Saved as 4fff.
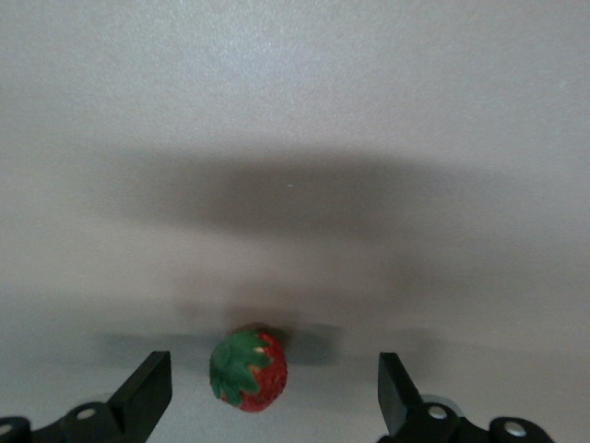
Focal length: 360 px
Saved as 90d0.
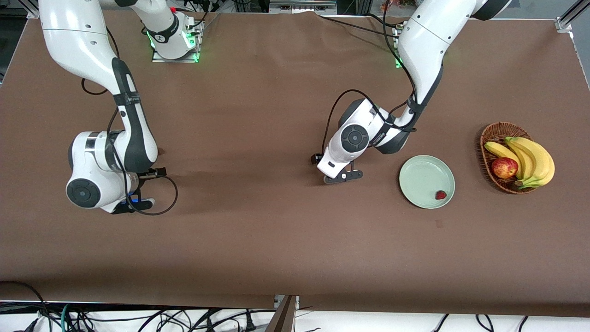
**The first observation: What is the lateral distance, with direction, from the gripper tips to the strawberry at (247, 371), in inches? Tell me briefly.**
My estimate is 0.4 inches to the left.

